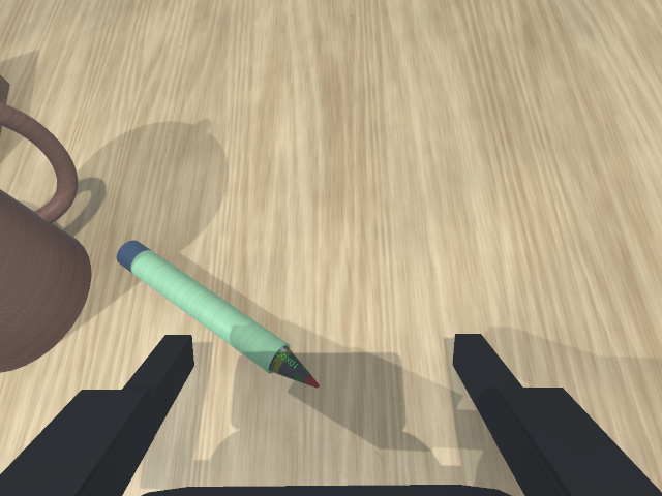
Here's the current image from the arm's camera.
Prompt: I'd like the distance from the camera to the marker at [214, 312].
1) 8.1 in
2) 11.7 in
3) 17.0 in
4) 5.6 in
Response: 1

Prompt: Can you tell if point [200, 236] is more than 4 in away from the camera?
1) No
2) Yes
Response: 2

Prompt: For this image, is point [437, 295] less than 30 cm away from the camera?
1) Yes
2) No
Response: 1

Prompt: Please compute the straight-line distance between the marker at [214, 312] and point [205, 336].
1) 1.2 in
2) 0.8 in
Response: 2

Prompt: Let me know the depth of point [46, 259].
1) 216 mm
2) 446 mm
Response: 1

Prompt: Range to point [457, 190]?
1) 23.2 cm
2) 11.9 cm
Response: 1

